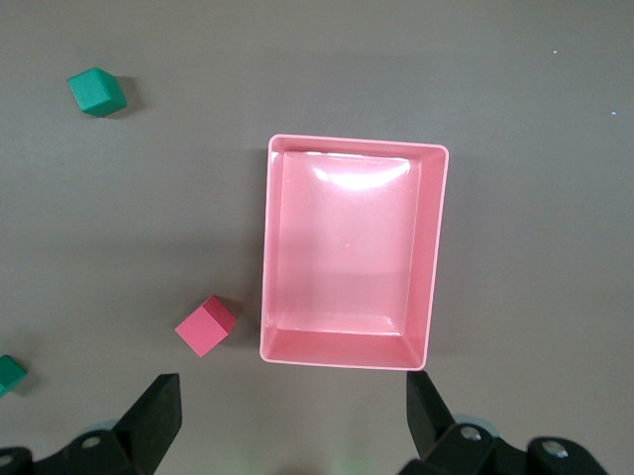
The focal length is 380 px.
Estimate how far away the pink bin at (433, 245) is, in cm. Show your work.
True size ≈ 24.4 cm
Edges: (263, 247), (436, 259)
Size in pixels = √((436 - 263)² + (259 - 247)²) = 173 px
Depth = focal length × true size / size in pixels = 380 × 24.4 / 173 = 53.6 cm
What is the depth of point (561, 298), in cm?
63.5
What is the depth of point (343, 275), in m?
0.632
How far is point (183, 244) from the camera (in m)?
0.628
